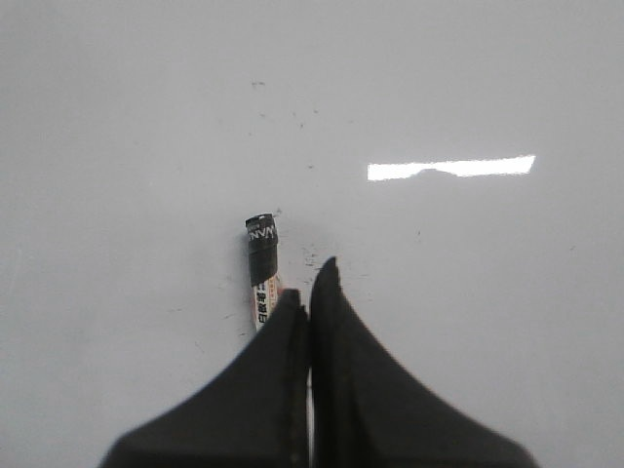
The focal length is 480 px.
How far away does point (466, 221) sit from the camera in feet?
1.112

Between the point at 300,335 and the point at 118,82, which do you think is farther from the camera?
the point at 118,82

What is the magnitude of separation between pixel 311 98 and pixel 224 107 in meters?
0.062

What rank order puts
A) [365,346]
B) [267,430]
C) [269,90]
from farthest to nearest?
[269,90] → [365,346] → [267,430]

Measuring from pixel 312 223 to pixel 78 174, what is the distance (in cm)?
17.3

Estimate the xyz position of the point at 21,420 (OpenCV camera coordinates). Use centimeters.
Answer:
(-21.9, 15.7, 36.2)

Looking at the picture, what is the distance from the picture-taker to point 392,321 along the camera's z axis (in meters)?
0.345

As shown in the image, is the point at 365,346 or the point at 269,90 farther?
the point at 269,90

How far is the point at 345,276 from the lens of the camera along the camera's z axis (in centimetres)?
34.3

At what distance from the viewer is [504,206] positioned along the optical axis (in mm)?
337

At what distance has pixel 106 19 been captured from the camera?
1.125 feet

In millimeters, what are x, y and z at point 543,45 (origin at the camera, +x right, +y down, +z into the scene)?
(158, -115, 331)

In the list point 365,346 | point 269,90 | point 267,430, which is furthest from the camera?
point 269,90

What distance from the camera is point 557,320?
0.339m

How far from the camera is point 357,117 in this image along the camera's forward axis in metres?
0.338

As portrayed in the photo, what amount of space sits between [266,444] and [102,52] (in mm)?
352

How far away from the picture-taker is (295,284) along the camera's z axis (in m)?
0.345

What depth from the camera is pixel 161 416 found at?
0.064m

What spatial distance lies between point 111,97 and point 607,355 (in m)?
0.396

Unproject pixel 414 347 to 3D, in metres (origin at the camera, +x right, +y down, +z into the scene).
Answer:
(0.073, 0.097, 0.346)

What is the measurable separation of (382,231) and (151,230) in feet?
0.547

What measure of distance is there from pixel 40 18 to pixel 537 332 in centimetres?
42.0
